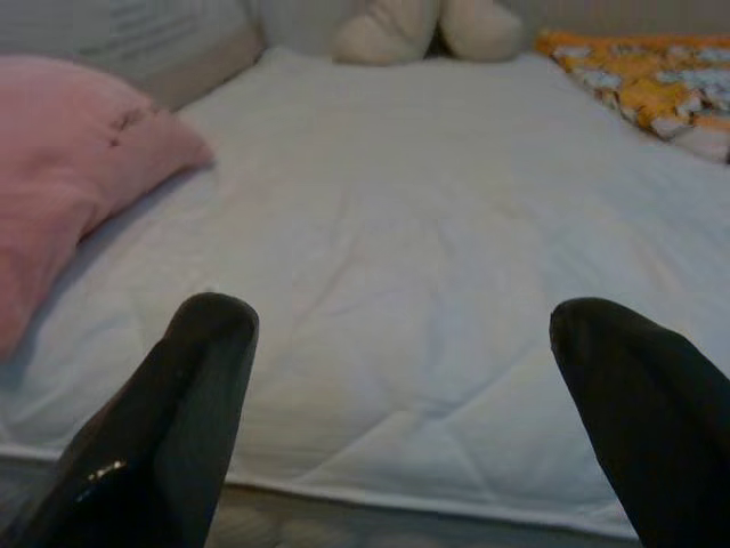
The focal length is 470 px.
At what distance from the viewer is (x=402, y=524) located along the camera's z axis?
0.326 m

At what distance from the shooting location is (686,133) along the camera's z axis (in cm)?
63.3

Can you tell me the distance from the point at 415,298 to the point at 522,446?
141 millimetres

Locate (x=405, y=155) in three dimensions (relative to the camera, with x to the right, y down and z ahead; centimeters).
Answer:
(5.1, -16.3, 64.4)

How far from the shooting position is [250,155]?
25.65 inches

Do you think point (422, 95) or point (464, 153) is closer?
point (464, 153)

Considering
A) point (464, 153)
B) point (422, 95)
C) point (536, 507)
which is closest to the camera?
point (536, 507)

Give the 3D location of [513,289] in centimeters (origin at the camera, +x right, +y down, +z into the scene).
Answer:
(12.5, 1.3, 40.2)

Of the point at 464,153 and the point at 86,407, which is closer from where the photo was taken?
the point at 86,407

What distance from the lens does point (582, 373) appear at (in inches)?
3.66

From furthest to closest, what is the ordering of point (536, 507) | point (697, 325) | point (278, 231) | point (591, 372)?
1. point (278, 231)
2. point (697, 325)
3. point (536, 507)
4. point (591, 372)

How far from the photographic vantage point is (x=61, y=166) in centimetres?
41.1

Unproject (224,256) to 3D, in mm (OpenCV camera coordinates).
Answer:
(-138, -17, 448)

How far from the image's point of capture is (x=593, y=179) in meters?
0.571

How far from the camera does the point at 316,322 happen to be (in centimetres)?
37.5

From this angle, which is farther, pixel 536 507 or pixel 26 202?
pixel 26 202

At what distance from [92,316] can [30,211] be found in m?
0.097

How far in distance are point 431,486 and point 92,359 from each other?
270 mm

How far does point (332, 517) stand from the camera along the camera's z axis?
1.088ft

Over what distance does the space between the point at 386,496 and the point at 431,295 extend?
161mm

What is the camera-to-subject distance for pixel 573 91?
0.862 metres

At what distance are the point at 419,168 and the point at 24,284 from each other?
439 millimetres

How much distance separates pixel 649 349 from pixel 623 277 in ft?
1.261
